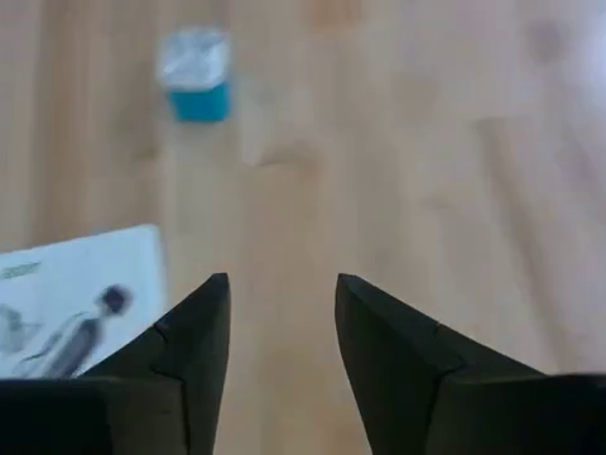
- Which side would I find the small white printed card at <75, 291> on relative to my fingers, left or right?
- Left, no doubt.
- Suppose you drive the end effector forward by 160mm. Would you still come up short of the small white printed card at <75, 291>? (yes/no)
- no
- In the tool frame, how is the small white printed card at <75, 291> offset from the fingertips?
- Go 98mm left, 44mm down and 80mm forward.
